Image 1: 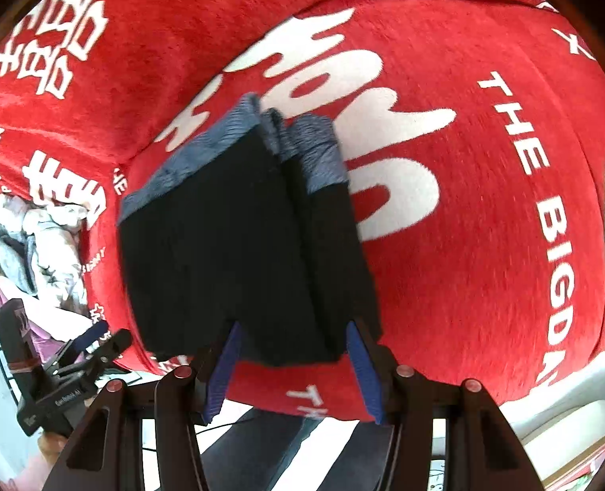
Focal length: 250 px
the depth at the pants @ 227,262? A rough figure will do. approximately 157 millimetres
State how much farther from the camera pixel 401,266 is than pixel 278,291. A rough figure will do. approximately 26 millimetres
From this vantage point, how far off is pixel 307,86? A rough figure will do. approximately 203 millimetres
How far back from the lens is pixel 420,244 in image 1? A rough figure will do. approximately 160 millimetres
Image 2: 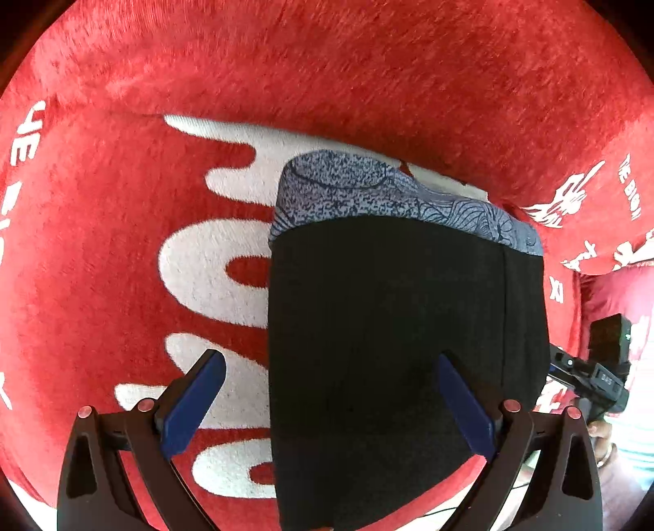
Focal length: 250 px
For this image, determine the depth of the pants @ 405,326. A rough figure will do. approximately 113 millimetres
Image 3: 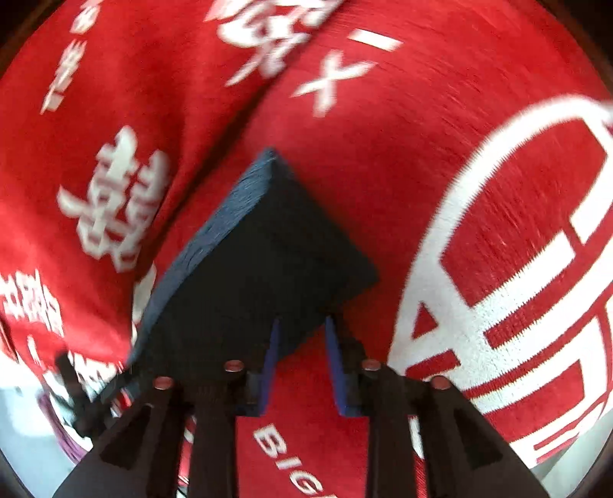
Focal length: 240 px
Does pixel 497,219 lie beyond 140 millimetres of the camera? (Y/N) N
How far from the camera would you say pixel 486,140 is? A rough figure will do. approximately 89 millimetres
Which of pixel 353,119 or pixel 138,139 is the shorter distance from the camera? pixel 353,119
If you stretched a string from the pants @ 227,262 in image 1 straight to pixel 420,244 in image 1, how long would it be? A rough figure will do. approximately 134 millimetres
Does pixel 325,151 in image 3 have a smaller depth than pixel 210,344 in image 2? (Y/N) N
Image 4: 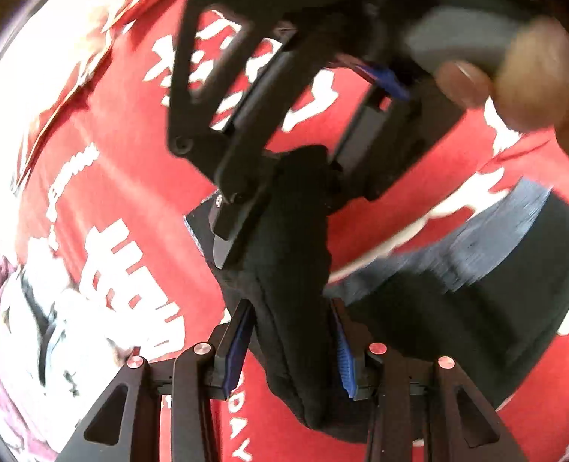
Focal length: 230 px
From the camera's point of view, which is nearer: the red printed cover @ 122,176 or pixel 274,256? pixel 274,256
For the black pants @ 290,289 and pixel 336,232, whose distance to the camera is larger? pixel 336,232
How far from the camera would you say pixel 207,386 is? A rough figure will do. approximately 64 millimetres
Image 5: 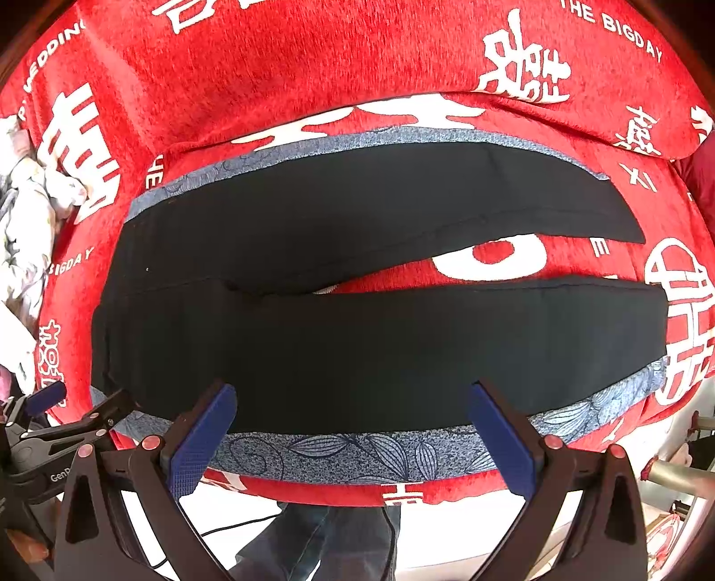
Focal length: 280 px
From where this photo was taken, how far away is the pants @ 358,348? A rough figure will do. approximately 208 millimetres
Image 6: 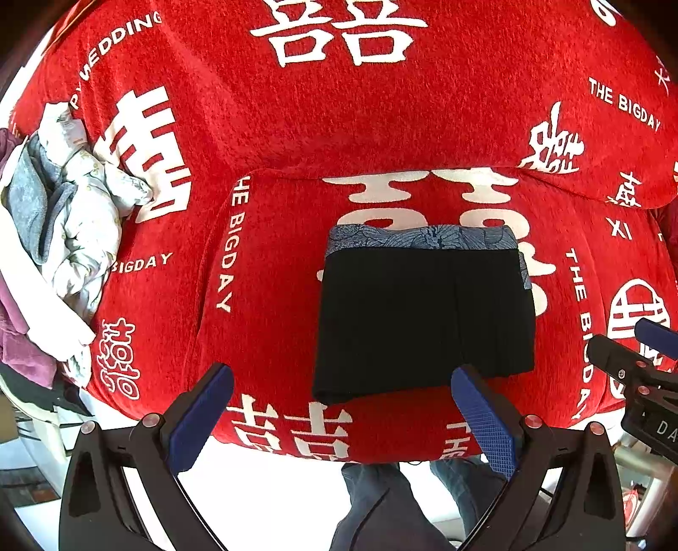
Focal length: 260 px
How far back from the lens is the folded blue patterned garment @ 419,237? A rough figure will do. approximately 292 millimetres
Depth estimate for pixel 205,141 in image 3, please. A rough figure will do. approximately 201 millimetres
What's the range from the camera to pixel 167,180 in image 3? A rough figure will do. approximately 224 millimetres
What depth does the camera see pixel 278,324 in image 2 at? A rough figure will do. approximately 114 millimetres
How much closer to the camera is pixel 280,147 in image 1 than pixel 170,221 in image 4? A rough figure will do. 180 millimetres
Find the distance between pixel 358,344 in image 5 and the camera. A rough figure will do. approximately 209 millimetres
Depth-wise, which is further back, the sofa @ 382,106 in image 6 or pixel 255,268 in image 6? pixel 255,268 in image 6
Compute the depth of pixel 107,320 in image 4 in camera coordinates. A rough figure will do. approximately 369 millimetres
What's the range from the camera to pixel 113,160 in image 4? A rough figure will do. approximately 290 millimetres
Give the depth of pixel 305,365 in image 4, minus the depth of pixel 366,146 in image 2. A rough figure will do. -58 millimetres
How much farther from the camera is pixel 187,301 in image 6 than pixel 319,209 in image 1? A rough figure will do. 258 millimetres
